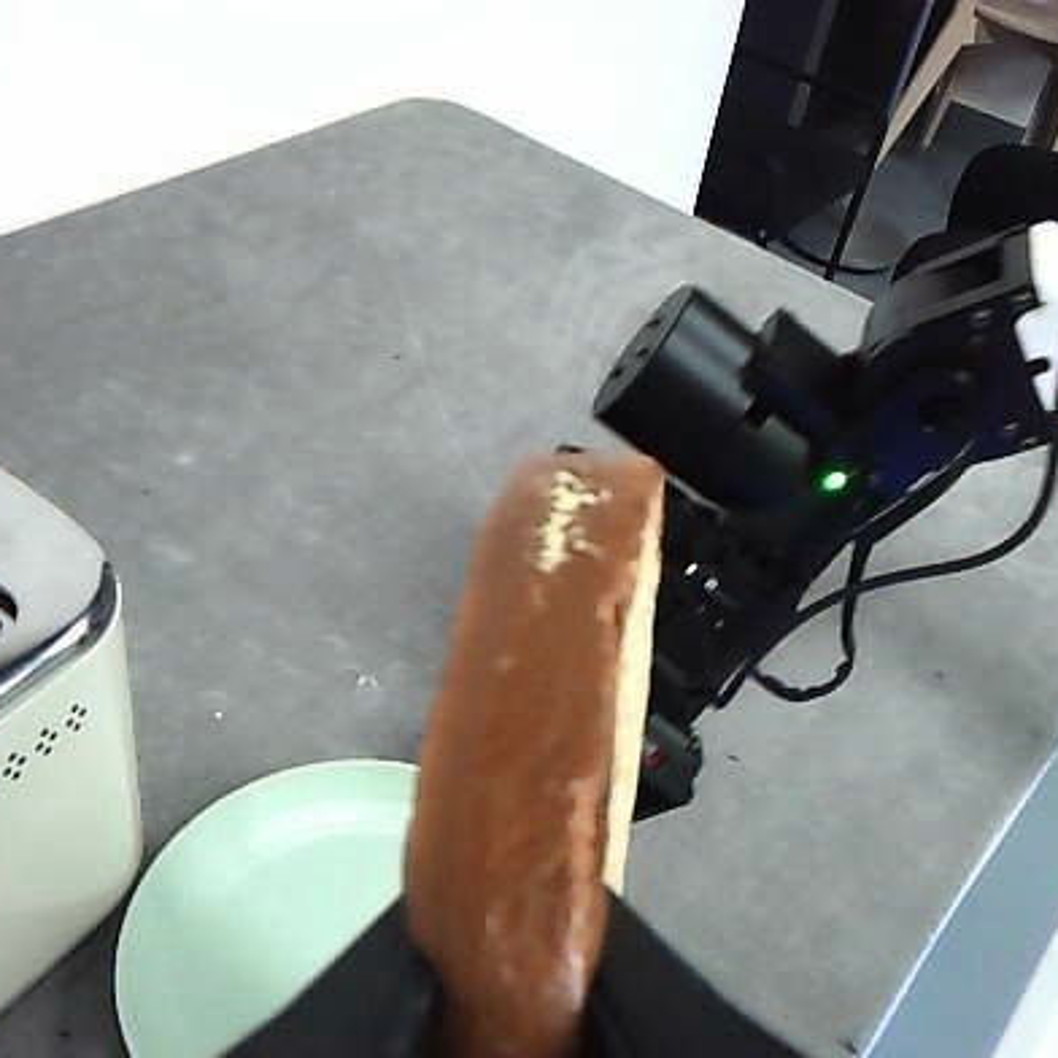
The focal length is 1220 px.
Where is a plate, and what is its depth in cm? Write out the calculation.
Pixel: (284, 870)
Edges: (122, 1030), (389, 762)
Apparent size = √((389 − 122)² + (1030 − 762)²) = 378 px
True size ≈ 16.6 cm
Depth = focal length × true size / apparent size = 1220 × 16.6 / 378 = 53.6 cm
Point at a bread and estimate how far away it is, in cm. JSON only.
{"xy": [530, 754], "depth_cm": 9.8}
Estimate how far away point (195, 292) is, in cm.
90.0
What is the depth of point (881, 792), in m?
0.652
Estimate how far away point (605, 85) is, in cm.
148.6
